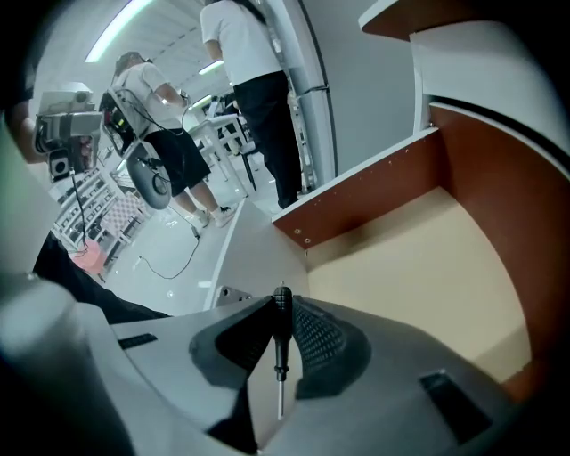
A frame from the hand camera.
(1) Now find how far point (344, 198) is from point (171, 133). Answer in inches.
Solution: Approximately 40.6 inches.
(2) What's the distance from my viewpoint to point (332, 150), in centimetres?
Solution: Approximately 44.9 centimetres.
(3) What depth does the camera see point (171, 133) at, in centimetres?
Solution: Approximately 58.2 centimetres.
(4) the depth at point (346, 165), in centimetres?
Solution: Approximately 48.8 centimetres.
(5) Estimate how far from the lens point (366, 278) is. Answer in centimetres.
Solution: Approximately 15.9 centimetres.
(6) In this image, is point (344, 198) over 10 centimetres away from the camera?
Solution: Yes.
